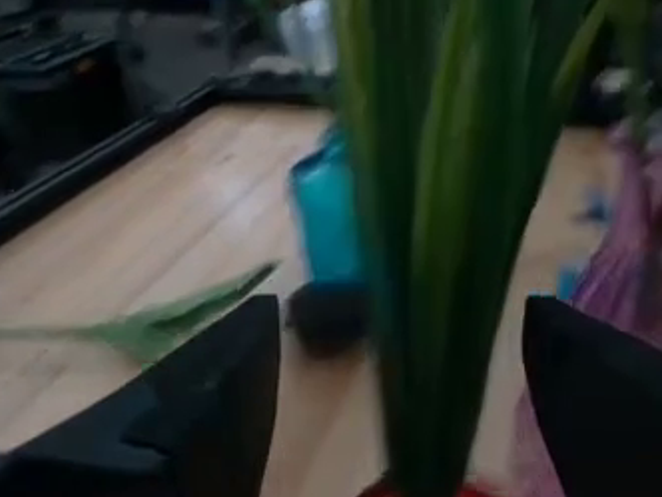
**The spot at pixel x=120, y=188 is it farther from camera than the spot at pixel x=553, y=446?
(1) No
(2) Yes**
(2)

**How far does the spot at pixel x=304, y=372 lie from the point of view of this shot?
(1) 18.9in
(2) 8.7in
(3) 12.8in**
(3)

**Now determine: the spot at pixel x=272, y=286 or the spot at pixel x=461, y=330, which is farther from the camera?
(1) the spot at pixel x=272, y=286
(2) the spot at pixel x=461, y=330**
(1)

**Give the depth of the spot at pixel x=66, y=348 relative to the camera.
(1) 13.9in
(2) 9.6in
(3) 20.2in**
(1)

**Tell me the distance between the spot at pixel x=120, y=188 and the spot at pixel x=272, y=286.
(1) 1.7in
(2) 3.7in
(3) 7.9in**
(3)

**Now find how far the spot at pixel x=461, y=330 is from the spot at pixel x=304, y=372.
(1) 4.4in
(2) 8.8in
(3) 2.2in**
(2)

**Tell me how far it is between the spot at pixel x=66, y=348 and the spot at pixel x=553, y=446.
(1) 12.3in
(2) 18.3in
(3) 8.3in
(4) 27.2in**
(1)

